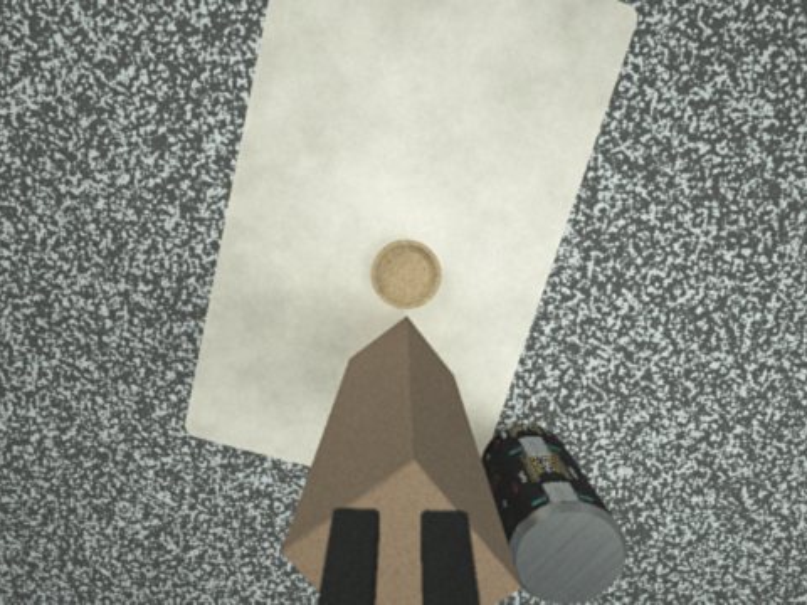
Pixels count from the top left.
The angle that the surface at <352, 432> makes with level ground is 90 deg.
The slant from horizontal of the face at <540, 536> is 0 deg.
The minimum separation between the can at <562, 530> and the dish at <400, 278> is 5.0 inches.
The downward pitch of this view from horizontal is 78 deg.
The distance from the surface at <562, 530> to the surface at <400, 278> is 7.9 inches.
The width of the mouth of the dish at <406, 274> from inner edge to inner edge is 1.9 inches.
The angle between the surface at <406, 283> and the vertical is 90 deg.
